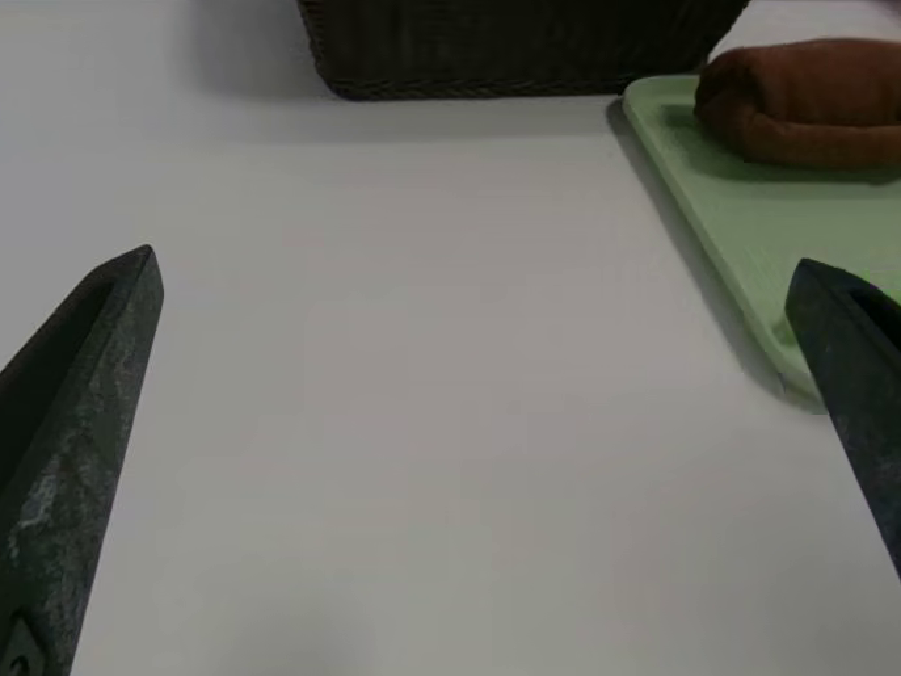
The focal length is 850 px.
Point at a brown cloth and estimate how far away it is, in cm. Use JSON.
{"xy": [819, 104], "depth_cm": 41.2}
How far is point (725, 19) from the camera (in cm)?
47.1
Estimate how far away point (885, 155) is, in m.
0.422
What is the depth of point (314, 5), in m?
0.439
